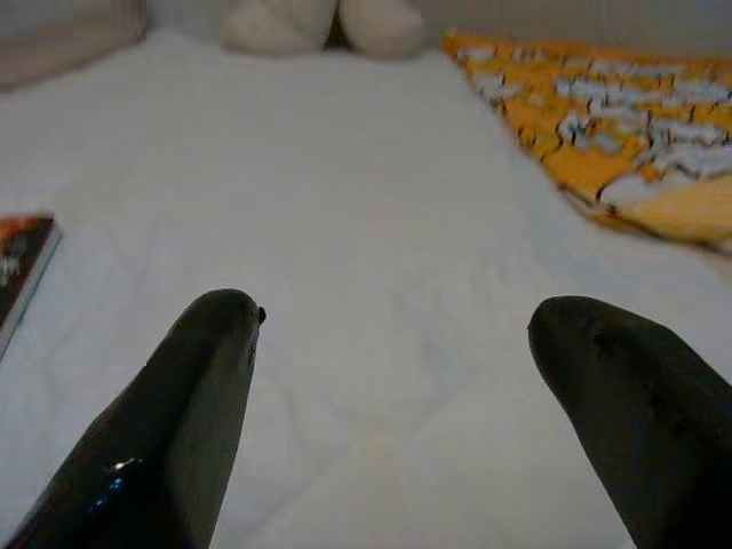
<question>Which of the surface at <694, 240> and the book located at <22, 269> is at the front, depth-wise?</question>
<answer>the book located at <22, 269></answer>
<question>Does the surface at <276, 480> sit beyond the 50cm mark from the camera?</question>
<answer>nope</answer>
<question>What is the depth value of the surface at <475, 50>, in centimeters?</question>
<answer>112.6cm</answer>
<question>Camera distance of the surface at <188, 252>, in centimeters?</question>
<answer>42.0cm</answer>
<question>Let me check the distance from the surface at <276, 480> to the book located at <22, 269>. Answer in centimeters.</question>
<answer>27.3cm</answer>
